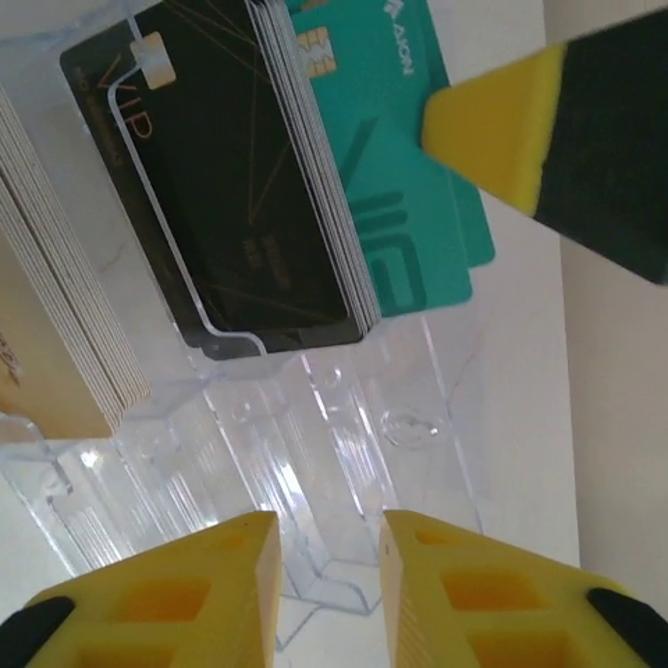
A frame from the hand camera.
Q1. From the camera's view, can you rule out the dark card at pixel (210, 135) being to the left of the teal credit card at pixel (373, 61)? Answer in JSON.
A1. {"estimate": "no"}

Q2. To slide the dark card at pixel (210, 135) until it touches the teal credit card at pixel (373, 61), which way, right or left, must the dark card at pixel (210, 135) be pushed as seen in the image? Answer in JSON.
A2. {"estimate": "right"}

